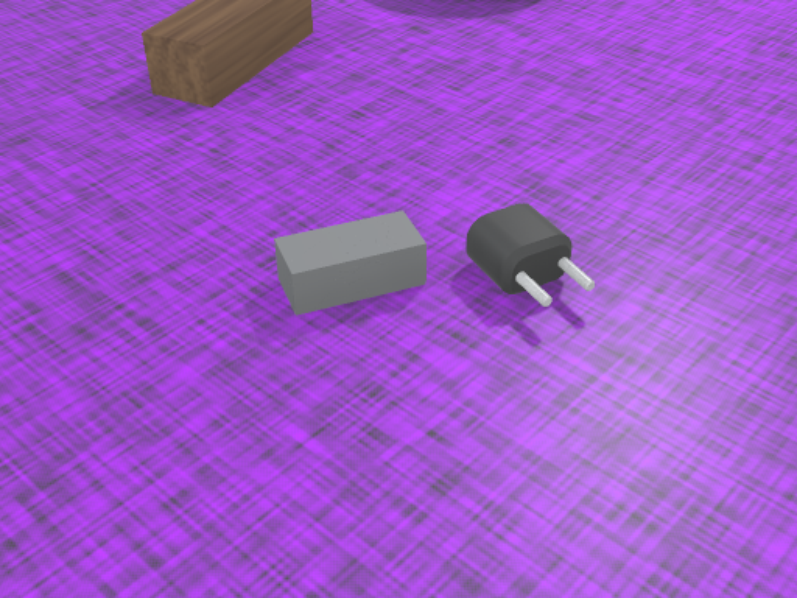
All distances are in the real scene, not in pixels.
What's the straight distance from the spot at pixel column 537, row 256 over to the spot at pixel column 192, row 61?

219 millimetres

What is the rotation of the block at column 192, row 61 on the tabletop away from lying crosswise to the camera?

64 deg

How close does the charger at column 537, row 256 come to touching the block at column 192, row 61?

179 millimetres

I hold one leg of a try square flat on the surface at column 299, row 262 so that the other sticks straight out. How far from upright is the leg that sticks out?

0 deg

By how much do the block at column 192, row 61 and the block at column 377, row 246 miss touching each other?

151 millimetres

